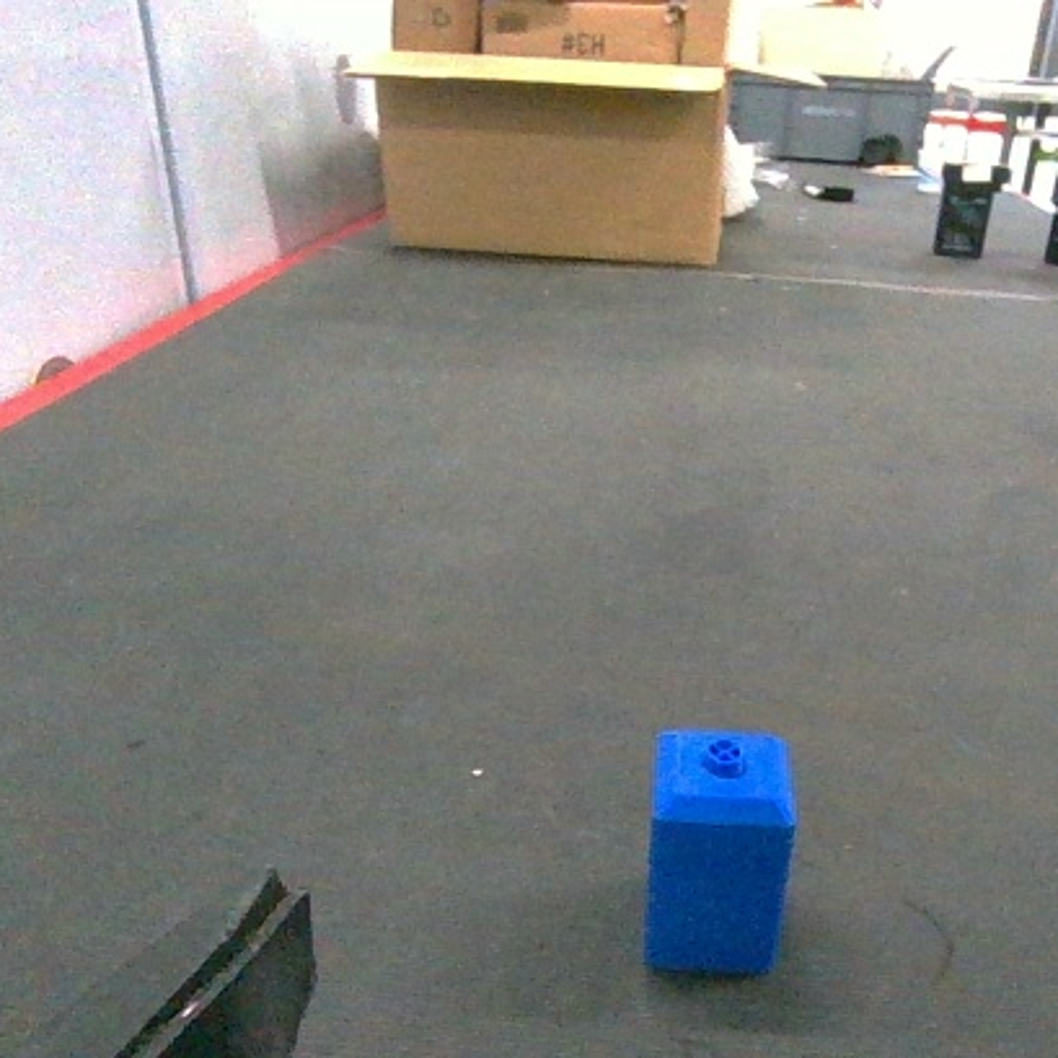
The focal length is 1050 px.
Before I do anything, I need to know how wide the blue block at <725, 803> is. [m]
Approximately 0.043 m.
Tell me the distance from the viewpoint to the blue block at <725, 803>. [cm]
Approximately 32.2 cm.
